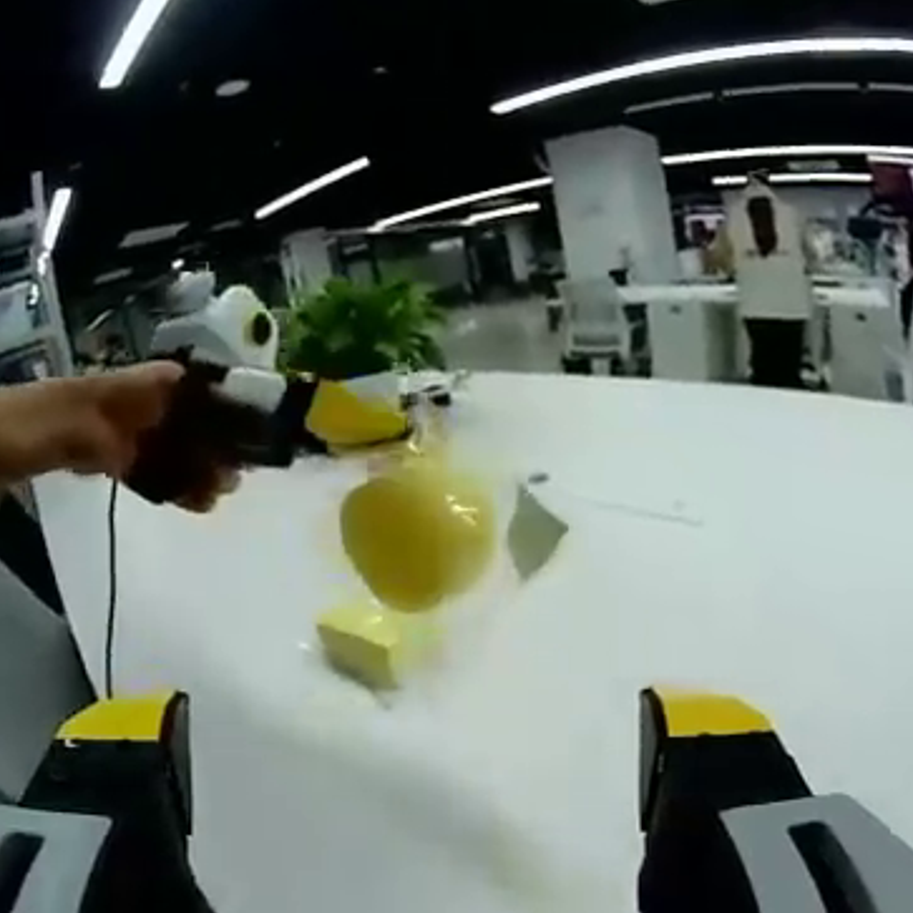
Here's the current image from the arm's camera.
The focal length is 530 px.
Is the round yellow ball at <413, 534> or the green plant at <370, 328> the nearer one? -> the round yellow ball
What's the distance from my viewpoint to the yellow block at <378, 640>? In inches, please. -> 15.2 inches from the camera.
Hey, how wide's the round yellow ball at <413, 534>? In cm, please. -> roughly 7.0 centimeters
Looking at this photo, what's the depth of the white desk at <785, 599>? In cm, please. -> Roughly 36.5 centimeters from the viewpoint.
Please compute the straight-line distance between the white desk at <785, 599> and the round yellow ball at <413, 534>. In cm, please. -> I'd say 35.8 centimeters.
